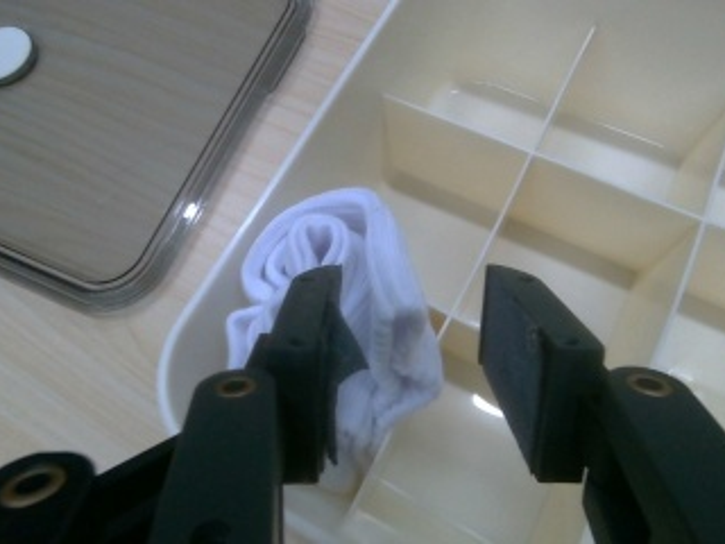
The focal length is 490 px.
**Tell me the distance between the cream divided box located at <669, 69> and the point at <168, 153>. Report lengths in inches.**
About 8.6 in apart.

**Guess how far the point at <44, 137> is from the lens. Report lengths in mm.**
Roughly 253 mm from the viewpoint.

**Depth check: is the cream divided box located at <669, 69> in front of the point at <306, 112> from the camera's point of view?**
Yes.

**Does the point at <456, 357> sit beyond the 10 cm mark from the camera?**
Yes.

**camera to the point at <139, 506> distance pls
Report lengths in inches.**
Depth: 2.4 in.

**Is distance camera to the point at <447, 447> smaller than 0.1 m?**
No.

